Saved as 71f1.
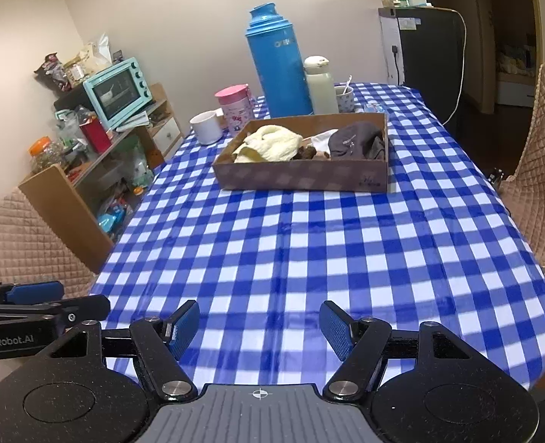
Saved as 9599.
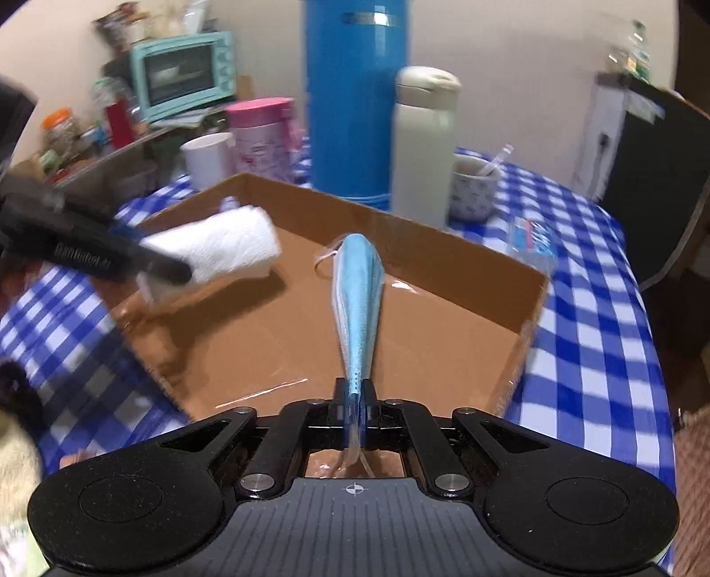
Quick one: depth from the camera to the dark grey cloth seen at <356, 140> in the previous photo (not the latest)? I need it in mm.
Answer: 495 mm
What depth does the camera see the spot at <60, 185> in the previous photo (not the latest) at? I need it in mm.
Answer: 802 mm
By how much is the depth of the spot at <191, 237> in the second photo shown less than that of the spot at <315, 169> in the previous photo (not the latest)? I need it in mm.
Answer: 266 mm
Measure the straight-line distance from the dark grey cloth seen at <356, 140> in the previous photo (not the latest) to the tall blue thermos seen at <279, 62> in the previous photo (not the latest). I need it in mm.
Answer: 317 mm
